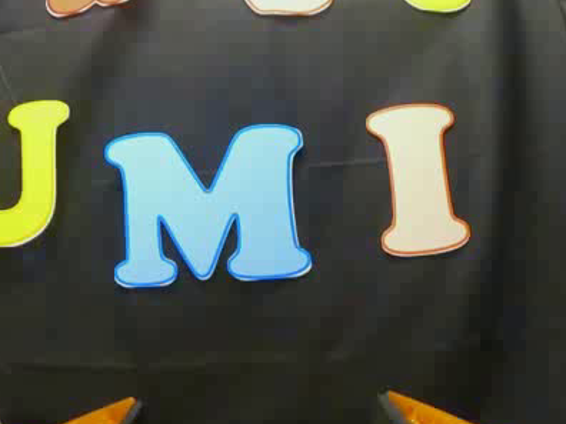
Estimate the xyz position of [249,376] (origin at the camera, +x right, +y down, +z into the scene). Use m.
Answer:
(-0.058, 0.342, 0.794)

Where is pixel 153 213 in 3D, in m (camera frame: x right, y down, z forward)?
(-0.231, 0.003, 0.799)

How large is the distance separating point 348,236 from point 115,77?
553 mm

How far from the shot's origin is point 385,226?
0.819 m

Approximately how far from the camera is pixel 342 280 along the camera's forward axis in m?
0.810

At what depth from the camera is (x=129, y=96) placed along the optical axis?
80.4 cm

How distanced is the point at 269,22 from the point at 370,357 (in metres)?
0.753

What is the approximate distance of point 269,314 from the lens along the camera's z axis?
803 millimetres

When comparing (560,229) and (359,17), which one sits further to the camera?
(359,17)

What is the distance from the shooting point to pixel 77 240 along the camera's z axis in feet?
2.581

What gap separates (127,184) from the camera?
0.797m

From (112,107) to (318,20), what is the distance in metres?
0.447

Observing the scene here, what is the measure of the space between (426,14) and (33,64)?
2.699ft

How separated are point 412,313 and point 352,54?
567 millimetres

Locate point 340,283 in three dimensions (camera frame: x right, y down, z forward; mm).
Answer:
(105, 145, 810)

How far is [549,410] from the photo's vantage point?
0.698 m

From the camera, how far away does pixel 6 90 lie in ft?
2.559

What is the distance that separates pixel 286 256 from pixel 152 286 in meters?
0.250

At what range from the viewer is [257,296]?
2.637ft
